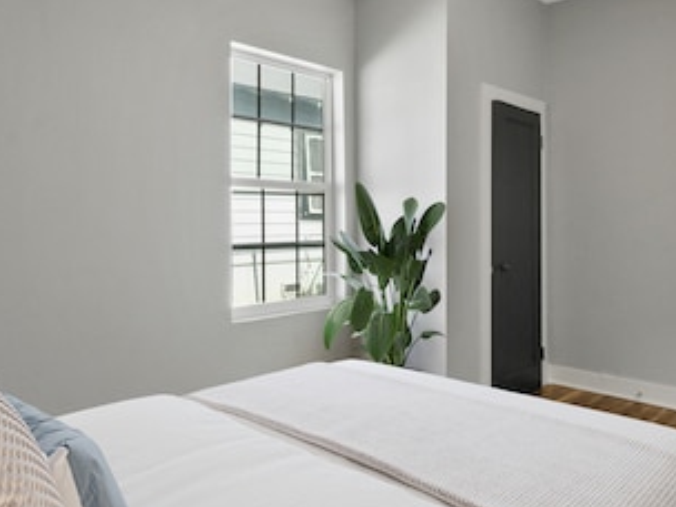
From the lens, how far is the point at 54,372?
2.84m

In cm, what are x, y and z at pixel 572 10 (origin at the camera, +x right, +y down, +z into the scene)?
(170, -176, 411)

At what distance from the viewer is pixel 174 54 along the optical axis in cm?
313

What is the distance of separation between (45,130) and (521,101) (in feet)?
9.36

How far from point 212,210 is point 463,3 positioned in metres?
1.91

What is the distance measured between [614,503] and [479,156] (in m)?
2.74

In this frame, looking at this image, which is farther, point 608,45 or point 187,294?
point 608,45

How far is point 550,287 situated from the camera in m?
4.38

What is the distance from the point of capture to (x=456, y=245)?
3.60 m

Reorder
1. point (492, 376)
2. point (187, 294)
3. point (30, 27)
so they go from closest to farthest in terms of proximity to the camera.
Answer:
1. point (30, 27)
2. point (187, 294)
3. point (492, 376)

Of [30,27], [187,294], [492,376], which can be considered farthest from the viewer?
[492,376]

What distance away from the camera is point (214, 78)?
3291 mm

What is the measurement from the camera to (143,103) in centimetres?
305

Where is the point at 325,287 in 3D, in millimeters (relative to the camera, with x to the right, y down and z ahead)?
(-51, 205, 4003)

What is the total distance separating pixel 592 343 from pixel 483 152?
159 centimetres

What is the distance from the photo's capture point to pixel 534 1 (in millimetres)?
4141

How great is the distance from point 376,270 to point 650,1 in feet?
8.32

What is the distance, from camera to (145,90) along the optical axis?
3.05m

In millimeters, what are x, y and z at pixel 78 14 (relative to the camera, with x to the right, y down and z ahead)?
(-1134, -1080, 2819)

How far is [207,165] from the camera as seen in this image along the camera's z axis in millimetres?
3303

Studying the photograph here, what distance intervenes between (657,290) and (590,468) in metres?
2.88

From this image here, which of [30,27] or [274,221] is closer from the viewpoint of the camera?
[30,27]
